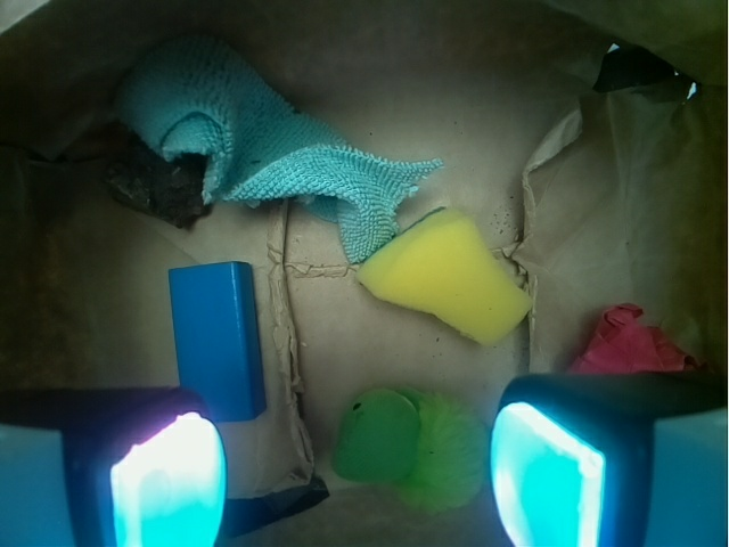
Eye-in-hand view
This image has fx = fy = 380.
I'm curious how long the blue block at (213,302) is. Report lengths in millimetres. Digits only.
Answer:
66
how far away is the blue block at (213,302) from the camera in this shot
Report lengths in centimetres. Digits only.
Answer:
15.9
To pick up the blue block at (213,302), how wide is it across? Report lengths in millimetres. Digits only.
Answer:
35
